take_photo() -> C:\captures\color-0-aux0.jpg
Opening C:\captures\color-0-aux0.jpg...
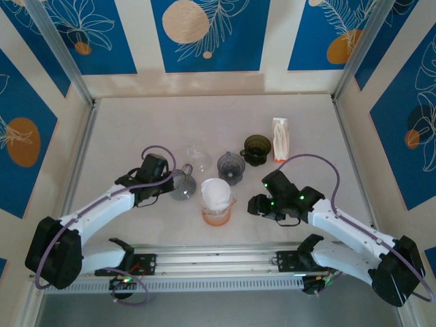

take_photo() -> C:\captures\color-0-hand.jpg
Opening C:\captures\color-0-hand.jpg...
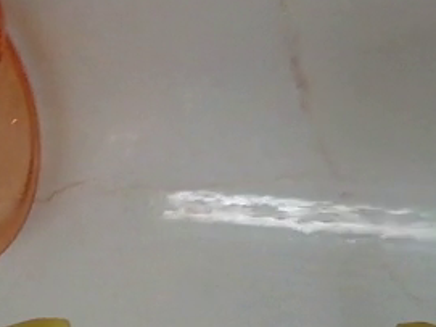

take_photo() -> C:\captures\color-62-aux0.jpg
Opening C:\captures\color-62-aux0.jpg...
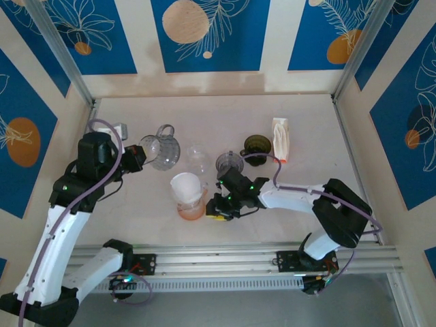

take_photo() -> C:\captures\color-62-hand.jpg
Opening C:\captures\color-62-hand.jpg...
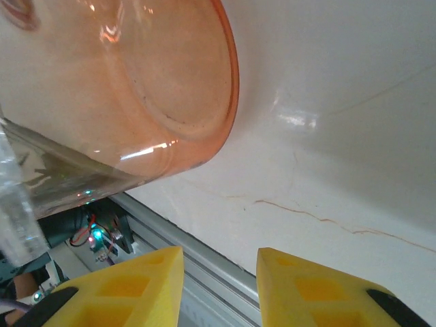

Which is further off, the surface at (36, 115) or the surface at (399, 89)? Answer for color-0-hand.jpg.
The surface at (36, 115).

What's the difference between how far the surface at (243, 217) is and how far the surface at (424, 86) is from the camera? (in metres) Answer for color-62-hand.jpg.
Approximately 0.083 metres.

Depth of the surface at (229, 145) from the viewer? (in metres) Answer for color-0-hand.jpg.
Approximately 0.166 metres.

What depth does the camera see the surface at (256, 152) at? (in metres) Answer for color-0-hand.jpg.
Approximately 0.163 metres.

